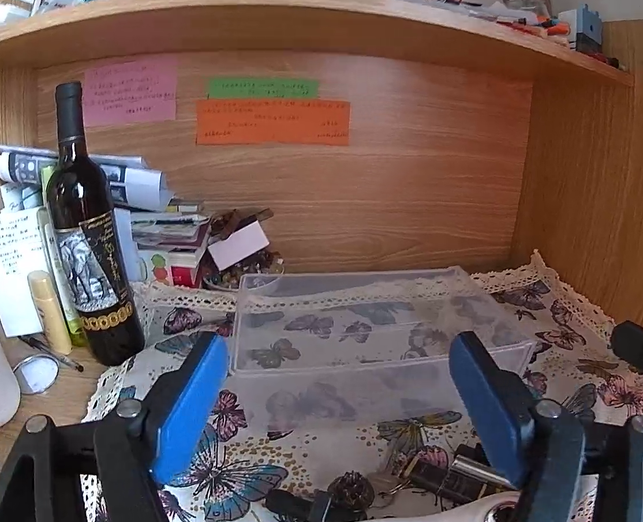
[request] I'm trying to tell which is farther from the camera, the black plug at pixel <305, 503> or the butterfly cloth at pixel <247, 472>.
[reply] That would be the butterfly cloth.
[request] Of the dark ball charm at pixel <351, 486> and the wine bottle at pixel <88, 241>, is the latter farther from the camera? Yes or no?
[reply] yes
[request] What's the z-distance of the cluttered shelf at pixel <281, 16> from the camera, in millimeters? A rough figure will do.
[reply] Depth: 241 mm.
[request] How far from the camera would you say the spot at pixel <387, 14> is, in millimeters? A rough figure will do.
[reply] Estimated at 221 mm.
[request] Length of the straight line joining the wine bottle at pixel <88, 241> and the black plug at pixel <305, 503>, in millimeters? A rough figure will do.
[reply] The distance is about 281 mm.
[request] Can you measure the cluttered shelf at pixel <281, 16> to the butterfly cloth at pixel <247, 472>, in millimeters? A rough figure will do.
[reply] 362 mm or so.
